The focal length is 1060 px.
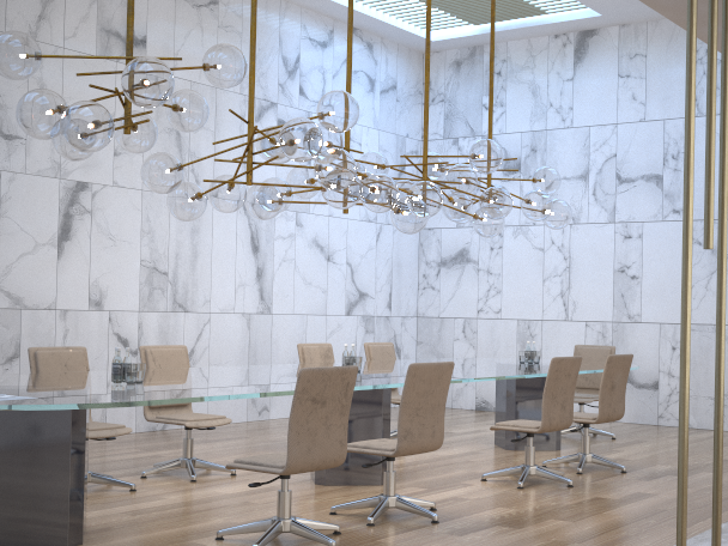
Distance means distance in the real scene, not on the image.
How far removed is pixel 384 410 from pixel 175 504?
1754mm

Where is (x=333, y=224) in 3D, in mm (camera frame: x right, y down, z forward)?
(-382, -614, 13551)

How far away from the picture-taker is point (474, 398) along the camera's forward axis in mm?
14368

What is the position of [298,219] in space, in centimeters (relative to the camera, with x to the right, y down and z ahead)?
(-79, -65, 1303)

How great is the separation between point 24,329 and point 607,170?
23.9ft

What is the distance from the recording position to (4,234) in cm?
985

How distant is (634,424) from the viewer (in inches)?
505

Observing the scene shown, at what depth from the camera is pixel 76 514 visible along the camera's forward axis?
5783 millimetres

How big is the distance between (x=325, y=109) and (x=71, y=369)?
267cm

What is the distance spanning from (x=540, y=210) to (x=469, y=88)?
18.9 ft

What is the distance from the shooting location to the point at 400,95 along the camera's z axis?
14710 millimetres

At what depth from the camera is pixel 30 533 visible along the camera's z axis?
570cm

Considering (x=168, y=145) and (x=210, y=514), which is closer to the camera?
(x=210, y=514)

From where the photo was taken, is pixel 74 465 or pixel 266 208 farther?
pixel 266 208

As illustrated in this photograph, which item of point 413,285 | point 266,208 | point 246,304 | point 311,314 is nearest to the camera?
point 266,208

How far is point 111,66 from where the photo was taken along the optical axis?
10829 millimetres

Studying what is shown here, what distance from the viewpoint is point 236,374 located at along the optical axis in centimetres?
759

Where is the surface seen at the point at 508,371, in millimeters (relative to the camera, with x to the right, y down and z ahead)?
(1189, 814, 8678)

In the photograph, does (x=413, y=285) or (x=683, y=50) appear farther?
(x=413, y=285)

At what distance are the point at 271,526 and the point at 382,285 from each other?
340 inches

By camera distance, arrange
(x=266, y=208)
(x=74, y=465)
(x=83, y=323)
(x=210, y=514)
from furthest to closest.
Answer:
(x=83, y=323) > (x=266, y=208) > (x=210, y=514) > (x=74, y=465)

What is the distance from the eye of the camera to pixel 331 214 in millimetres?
13521

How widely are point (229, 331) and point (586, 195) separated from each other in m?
4.87
